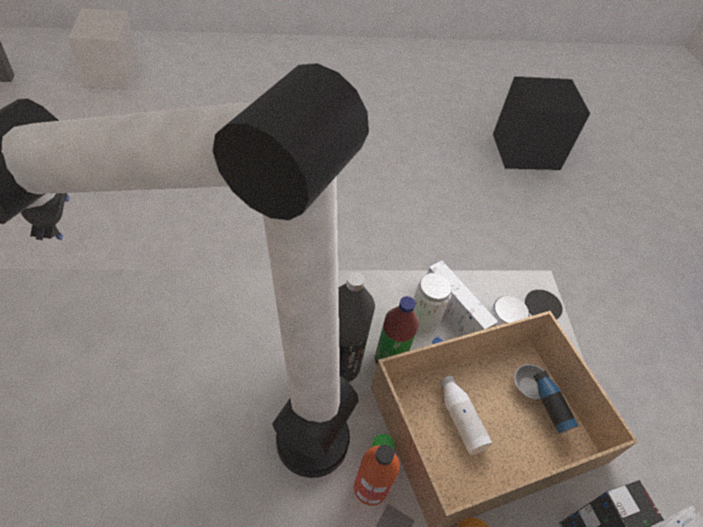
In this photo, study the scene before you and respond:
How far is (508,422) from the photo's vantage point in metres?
1.16

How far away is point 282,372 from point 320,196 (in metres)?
0.69

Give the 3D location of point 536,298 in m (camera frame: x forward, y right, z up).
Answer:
(1.370, 0.450, -0.084)

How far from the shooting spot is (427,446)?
1113 mm

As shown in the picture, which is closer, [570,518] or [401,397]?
[570,518]

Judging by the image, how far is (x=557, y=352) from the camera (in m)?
1.20

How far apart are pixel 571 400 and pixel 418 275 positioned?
0.44 m

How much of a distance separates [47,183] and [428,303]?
0.77 m

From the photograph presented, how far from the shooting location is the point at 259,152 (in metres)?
0.50

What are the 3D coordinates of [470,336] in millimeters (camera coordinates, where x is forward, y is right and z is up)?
(1147, 242, -149)

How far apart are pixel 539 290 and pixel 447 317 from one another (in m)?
0.26

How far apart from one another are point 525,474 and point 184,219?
76.72 inches

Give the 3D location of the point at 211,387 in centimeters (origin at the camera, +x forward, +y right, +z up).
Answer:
(114.6, -28.5, -25.3)

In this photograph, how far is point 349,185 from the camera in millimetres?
2828

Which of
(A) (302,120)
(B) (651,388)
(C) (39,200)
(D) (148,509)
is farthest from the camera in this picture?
(B) (651,388)

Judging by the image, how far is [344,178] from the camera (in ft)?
9.37

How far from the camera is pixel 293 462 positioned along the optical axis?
1.03 meters

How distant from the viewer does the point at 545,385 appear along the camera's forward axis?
1.15 m

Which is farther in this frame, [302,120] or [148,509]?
[148,509]

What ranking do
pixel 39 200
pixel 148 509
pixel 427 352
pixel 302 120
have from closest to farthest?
pixel 302 120
pixel 39 200
pixel 148 509
pixel 427 352

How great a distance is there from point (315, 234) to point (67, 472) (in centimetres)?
75.2

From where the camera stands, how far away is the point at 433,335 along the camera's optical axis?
4.193 feet

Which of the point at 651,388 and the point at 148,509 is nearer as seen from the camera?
the point at 148,509
